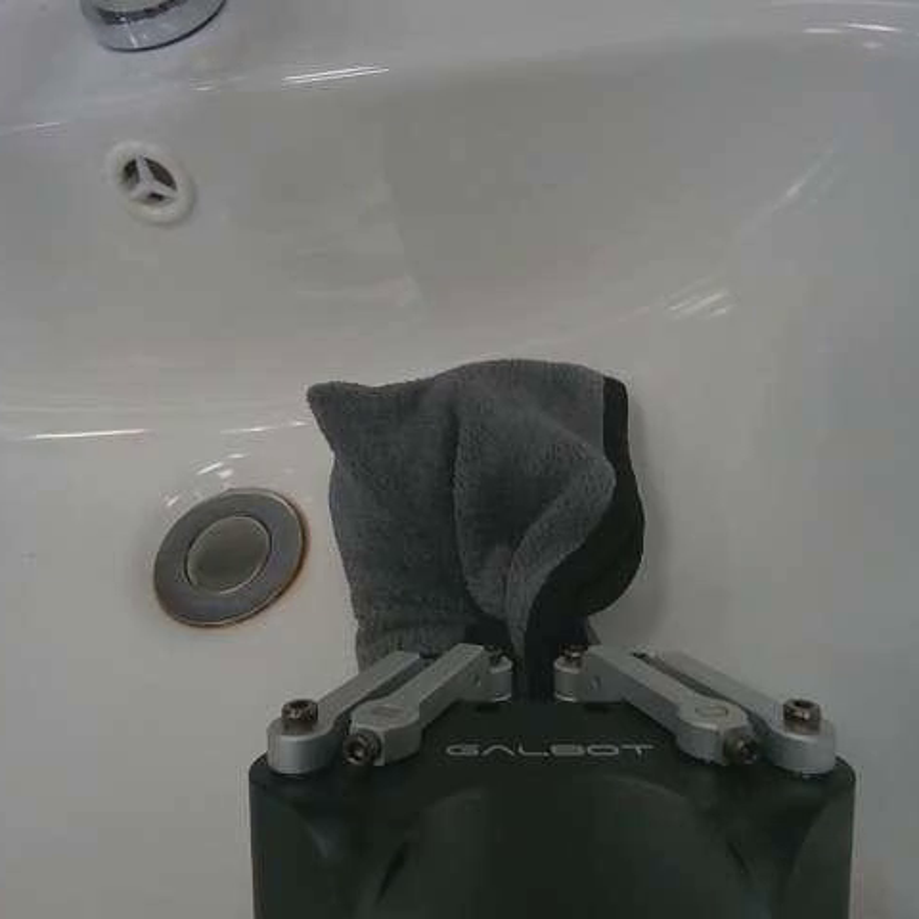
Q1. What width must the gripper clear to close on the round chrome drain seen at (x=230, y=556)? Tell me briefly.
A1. 5.9 cm

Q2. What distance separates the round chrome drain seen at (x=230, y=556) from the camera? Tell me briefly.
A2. About 27.5 cm from the camera.

